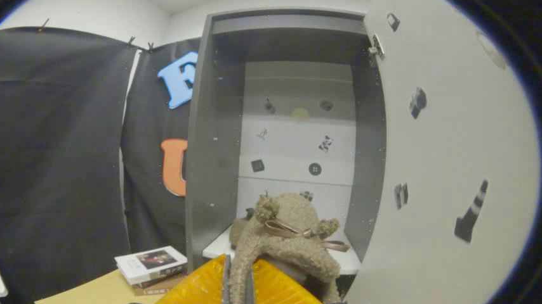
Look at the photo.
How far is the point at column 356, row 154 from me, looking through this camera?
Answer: Roughly 55.9 centimeters
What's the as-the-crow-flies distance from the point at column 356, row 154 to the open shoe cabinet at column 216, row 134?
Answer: Roughly 38.4 centimeters
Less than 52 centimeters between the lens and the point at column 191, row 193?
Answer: Yes
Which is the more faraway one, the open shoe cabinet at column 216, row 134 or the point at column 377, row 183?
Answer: The open shoe cabinet at column 216, row 134
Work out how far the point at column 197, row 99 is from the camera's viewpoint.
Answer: Roughly 37.5 centimeters
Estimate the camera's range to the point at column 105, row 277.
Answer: Roughly 47.0 centimeters
